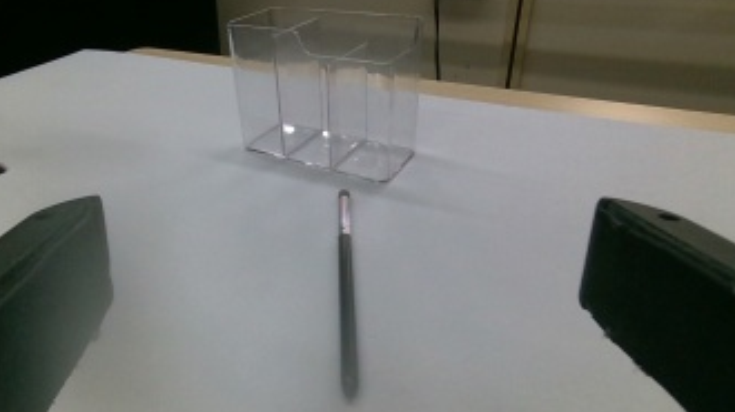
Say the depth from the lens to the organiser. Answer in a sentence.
It's 321 mm away.
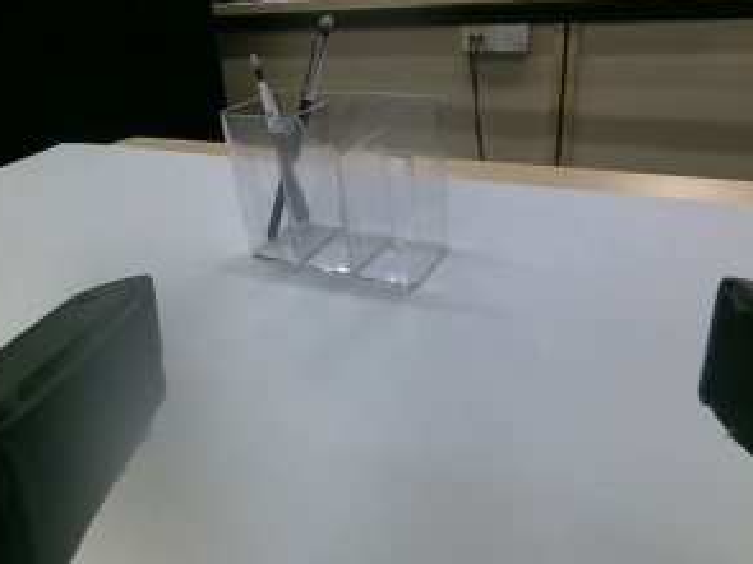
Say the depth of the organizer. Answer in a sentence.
It's 313 mm away.
